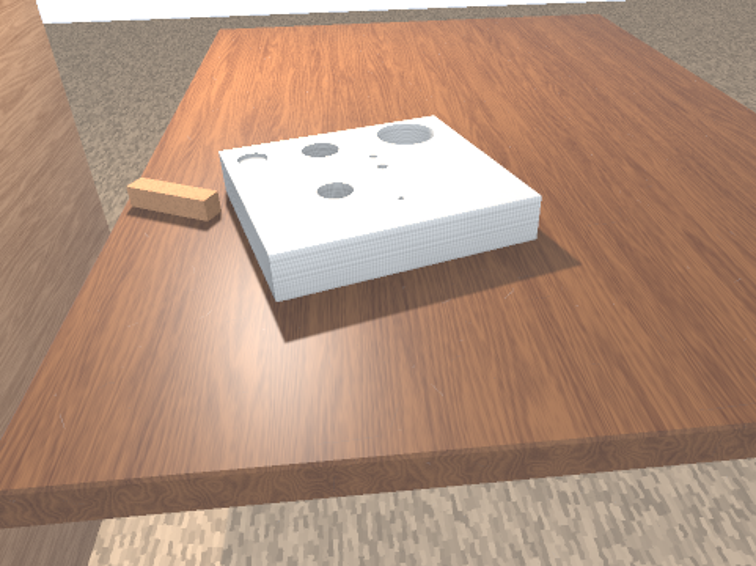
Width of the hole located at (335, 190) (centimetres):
2.9
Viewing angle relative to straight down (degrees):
56
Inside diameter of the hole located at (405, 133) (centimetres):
5.4
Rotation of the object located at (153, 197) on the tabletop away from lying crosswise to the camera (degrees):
24
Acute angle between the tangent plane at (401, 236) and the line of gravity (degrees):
0
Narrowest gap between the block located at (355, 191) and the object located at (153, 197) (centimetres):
1.1
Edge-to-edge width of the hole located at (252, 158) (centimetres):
2.6
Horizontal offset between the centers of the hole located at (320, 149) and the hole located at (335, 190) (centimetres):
8.5
